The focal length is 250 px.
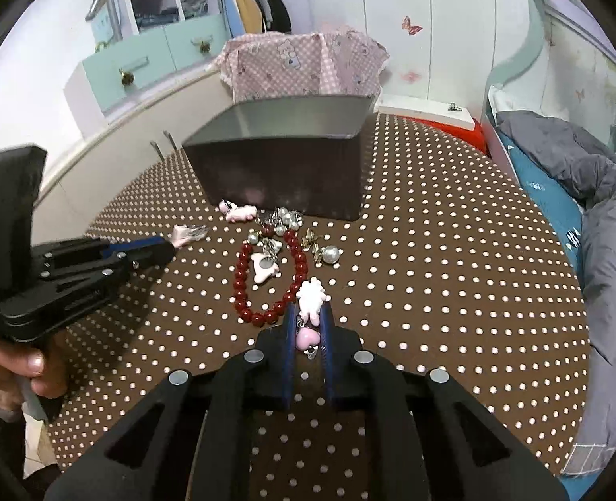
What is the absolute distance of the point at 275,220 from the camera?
0.612 ft

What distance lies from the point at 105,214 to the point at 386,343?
366mm

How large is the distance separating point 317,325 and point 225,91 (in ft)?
3.640

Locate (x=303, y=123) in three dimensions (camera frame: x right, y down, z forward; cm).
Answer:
(-0.3, -8.5, 14.9)

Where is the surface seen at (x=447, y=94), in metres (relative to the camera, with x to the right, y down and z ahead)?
(0.864, -0.958, 1.106)

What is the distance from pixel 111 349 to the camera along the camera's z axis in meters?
0.131

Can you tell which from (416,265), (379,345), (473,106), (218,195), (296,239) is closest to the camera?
(379,345)

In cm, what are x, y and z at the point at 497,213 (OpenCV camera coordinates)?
(16.6, -3.2, 16.6)

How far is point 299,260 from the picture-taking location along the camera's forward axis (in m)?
0.158

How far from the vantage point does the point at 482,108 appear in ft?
3.419

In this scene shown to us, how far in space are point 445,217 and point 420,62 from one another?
4.927 ft

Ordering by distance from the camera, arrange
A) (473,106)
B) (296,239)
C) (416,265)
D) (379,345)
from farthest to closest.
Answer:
1. (473,106)
2. (296,239)
3. (416,265)
4. (379,345)

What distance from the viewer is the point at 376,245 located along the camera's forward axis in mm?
162

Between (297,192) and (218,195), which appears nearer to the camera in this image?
(297,192)

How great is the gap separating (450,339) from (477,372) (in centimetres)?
2.6

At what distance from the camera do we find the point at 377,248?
0.525 feet

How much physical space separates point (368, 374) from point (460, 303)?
9.4 centimetres

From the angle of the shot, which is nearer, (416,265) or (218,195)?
(416,265)

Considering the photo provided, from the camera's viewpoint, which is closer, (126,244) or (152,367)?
(152,367)

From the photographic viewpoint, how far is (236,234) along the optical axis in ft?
0.616

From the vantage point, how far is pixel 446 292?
0.133 m

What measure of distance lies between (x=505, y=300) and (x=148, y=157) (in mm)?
935

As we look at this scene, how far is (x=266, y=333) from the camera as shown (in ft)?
0.306
